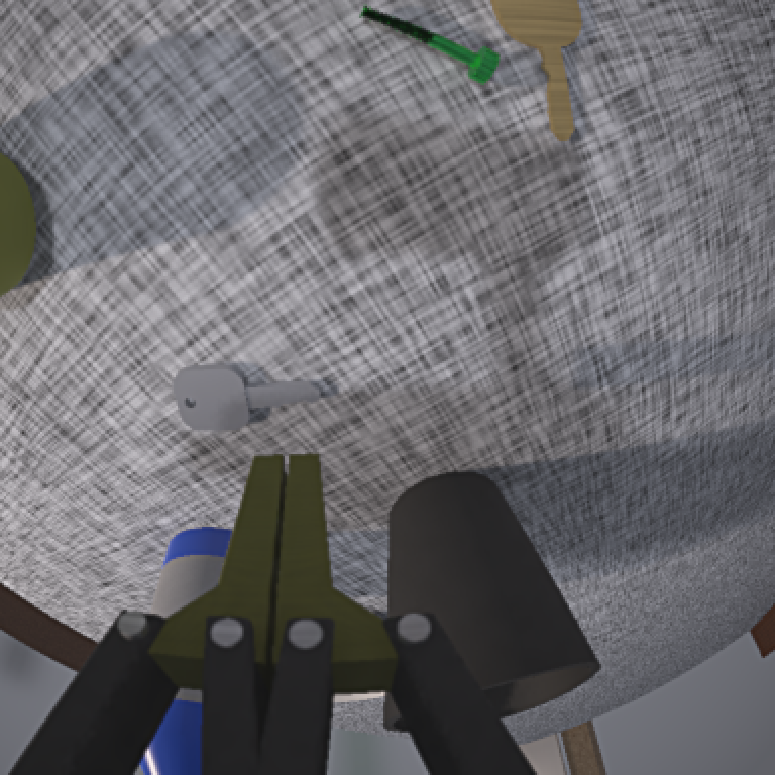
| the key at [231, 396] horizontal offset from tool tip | 0.020 m to the left |
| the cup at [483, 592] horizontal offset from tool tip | 0.053 m to the right |
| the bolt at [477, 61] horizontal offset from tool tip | 0.045 m to the right |
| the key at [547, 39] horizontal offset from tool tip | 0.066 m to the right |
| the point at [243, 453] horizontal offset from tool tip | 0.020 m to the left |
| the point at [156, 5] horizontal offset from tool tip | 0.033 m to the left |
